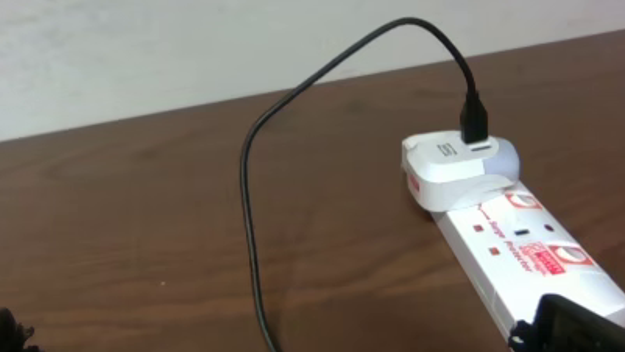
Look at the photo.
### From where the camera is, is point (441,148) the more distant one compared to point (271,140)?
No.

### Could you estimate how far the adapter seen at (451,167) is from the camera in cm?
33.6

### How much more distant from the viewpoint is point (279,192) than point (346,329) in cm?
12.5

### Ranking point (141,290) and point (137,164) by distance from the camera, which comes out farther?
point (137,164)

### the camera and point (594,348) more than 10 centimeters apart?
No.

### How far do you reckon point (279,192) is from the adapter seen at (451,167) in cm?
14.7

